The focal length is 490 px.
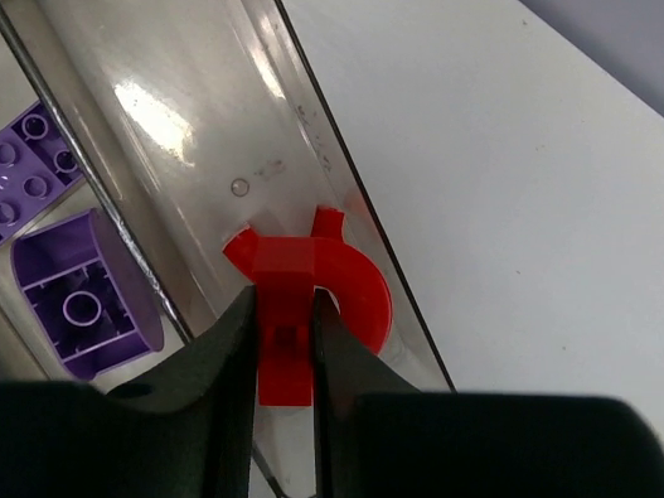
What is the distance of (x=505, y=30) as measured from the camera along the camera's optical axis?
22.3cm

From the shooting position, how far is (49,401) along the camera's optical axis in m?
0.033

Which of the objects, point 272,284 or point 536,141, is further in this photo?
point 536,141

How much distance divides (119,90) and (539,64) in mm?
188

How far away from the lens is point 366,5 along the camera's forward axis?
8.27 inches

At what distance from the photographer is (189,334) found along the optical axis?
175mm

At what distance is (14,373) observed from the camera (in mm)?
212

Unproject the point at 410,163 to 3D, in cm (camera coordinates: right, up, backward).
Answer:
(3.6, 4.0, -23.0)

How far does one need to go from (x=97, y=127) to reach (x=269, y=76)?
0.075 metres

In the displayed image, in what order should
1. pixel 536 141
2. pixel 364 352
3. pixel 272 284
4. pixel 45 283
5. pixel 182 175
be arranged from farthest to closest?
1. pixel 536 141
2. pixel 182 175
3. pixel 45 283
4. pixel 272 284
5. pixel 364 352

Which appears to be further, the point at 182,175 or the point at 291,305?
the point at 182,175

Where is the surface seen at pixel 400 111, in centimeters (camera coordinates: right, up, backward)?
(3.1, 6.2, -22.3)

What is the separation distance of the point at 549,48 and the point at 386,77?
0.078 metres

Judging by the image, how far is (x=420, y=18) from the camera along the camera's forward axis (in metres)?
0.216

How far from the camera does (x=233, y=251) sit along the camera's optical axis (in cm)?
20.2

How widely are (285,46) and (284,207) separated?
6.9 cm

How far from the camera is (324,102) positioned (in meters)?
0.199
